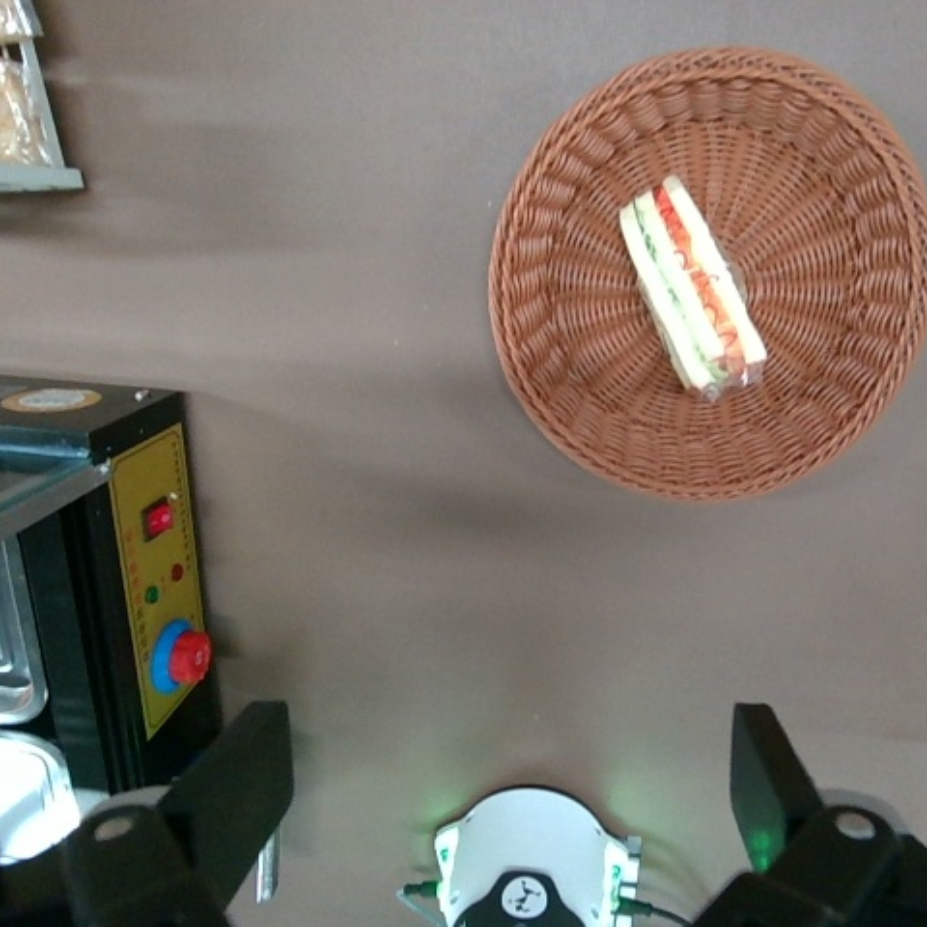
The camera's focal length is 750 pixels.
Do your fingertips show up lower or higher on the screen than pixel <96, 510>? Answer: The fingertips are lower in the image.
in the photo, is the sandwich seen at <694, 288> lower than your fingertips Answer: No.
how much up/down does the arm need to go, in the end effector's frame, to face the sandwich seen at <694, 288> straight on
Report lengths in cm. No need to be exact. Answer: Target offset 11 centimeters up.
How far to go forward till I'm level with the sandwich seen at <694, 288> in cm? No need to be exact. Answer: 31 centimeters along the approach axis.
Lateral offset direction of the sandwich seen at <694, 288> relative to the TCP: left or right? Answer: Right, that's it.
